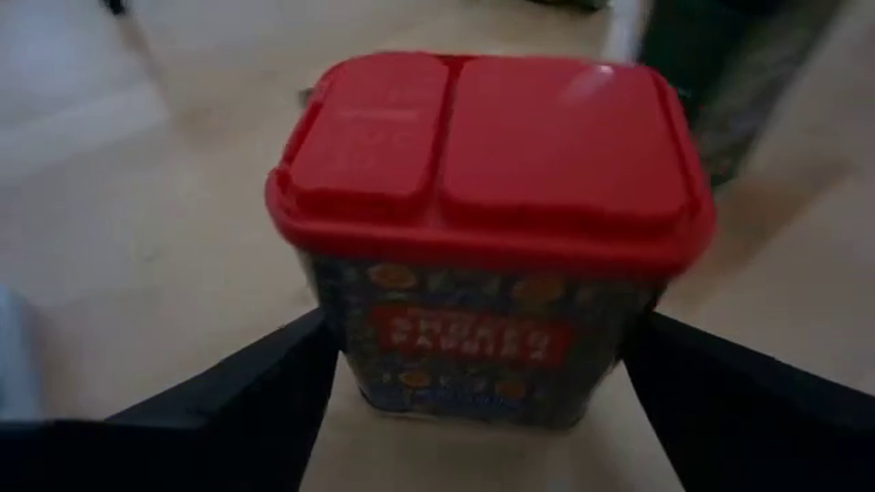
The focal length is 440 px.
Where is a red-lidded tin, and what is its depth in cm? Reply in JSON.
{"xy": [477, 234], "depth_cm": 6.2}
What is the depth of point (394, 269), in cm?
6.8
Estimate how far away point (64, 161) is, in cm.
18.7
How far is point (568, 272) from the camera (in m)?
0.06
